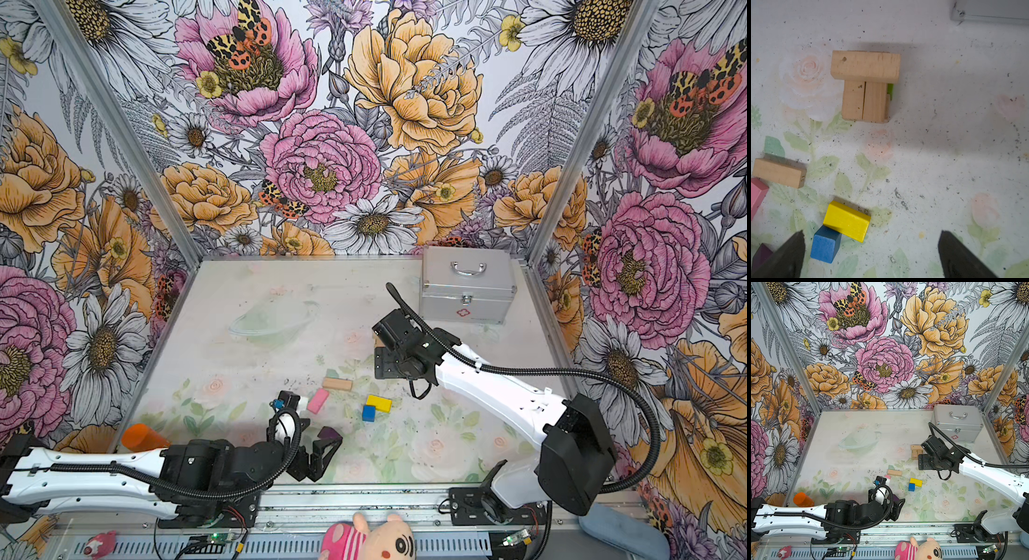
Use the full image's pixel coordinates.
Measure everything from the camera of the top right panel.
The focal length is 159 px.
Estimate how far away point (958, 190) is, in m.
0.213
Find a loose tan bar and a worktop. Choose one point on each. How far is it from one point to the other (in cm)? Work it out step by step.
Loose tan bar: at (778, 173), depth ≈ 22.9 cm
Worktop: at (993, 171), depth ≈ 20.8 cm
Offset across the image ≈ 29.3 cm
Depth offset = 22.9 − 20.8 = 2.1 cm
Total distance = √(offset across the image² + depth offset²) = √(29.3² + 2.1²) = 29.4 cm
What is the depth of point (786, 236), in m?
0.242
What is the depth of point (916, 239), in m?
0.219
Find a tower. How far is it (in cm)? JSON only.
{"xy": [865, 85], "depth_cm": 18.7}
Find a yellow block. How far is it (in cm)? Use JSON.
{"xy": [847, 221], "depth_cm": 21.5}
